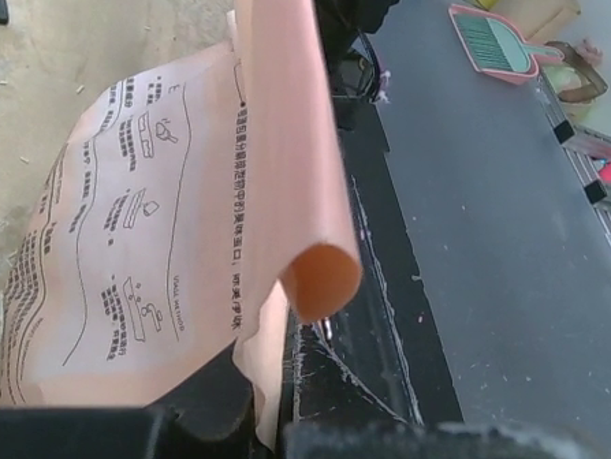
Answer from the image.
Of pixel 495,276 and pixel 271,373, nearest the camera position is pixel 271,373.
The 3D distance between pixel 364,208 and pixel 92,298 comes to 31.2 centimeters.
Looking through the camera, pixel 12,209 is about 31.8 centimeters away.
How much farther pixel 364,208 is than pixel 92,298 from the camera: 27.9 centimeters.
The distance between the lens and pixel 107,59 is 41.8 centimeters.
